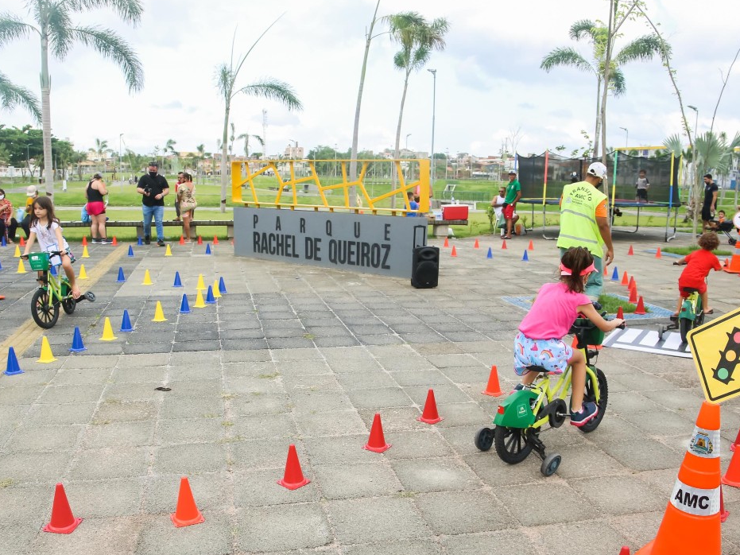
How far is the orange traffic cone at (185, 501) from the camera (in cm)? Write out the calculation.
Edge pixels: (181, 477), (200, 523)
Actual size ≈ 27.5 cm
Size in pixels = sqrt((200 - 181)^2 + (523 - 477)^2) = 50 px
Focal length ≈ 640 px
Distance from the camera = focal length * actual size / size in pixels = 640 * 27.5 / 50 = 352.0 cm
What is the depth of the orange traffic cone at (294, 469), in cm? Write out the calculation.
Edge pixels: (289, 445), (305, 485)
Actual size ≈ 26.9 cm
Size in pixels = sqrt((305 - 289)^2 + (485 - 445)^2) = 43 px
Distance from the camera = focal length * actual size / size in pixels = 640 * 26.9 / 43 = 400.4 cm
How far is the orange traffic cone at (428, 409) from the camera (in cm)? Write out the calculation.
Edge pixels: (432, 388), (420, 421)
Actual size ≈ 27.7 cm
Size in pixels = sqrt((432 - 420)^2 + (421 - 388)^2) = 35 px
Distance from the camera = focal length * actual size / size in pixels = 640 * 27.7 / 35 = 506.5 cm
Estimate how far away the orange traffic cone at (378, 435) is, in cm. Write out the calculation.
Edge pixels: (379, 412), (367, 450)
Actual size ≈ 28.1 cm
Size in pixels = sqrt((379 - 367)^2 + (450 - 412)^2) = 40 px
Distance from the camera = focal length * actual size / size in pixels = 640 * 28.1 / 40 = 449.6 cm
